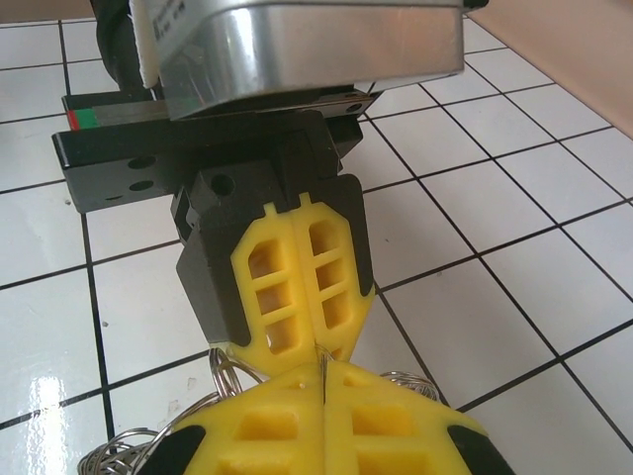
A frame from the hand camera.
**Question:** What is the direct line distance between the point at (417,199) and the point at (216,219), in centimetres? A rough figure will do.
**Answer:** ~30 centimetres

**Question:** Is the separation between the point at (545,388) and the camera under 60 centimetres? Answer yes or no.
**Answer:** Yes

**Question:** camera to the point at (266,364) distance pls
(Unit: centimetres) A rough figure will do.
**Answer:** Looks like 11 centimetres.

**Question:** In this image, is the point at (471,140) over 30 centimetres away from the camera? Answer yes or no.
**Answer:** Yes

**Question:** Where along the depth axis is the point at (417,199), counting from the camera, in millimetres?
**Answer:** The camera is 372 millimetres from the point at (417,199).

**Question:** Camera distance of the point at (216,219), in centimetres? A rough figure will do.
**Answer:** I'd estimate 10 centimetres.

